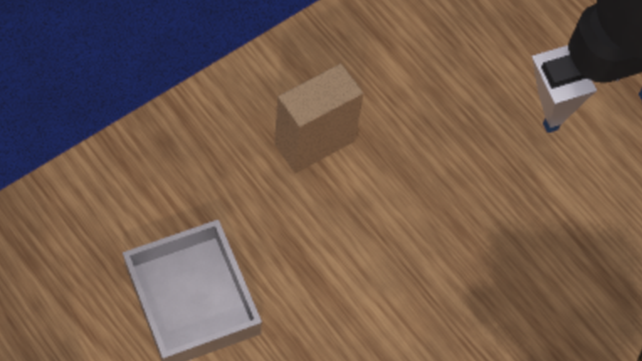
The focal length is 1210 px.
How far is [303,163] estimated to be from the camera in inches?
39.75

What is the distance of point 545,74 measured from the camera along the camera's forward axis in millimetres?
624

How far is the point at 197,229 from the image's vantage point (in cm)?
95.9

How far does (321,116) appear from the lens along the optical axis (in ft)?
3.14

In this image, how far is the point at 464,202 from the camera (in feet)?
3.33

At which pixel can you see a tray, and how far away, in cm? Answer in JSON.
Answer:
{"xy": [192, 294], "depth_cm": 95.7}

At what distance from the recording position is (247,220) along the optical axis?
99.4cm

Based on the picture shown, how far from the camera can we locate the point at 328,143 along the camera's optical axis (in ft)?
3.30

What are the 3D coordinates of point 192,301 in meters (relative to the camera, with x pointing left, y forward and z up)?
(0.103, 0.955, -0.096)

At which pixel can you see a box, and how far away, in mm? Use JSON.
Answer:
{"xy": [318, 118], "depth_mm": 955}

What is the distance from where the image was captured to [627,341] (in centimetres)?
96.7
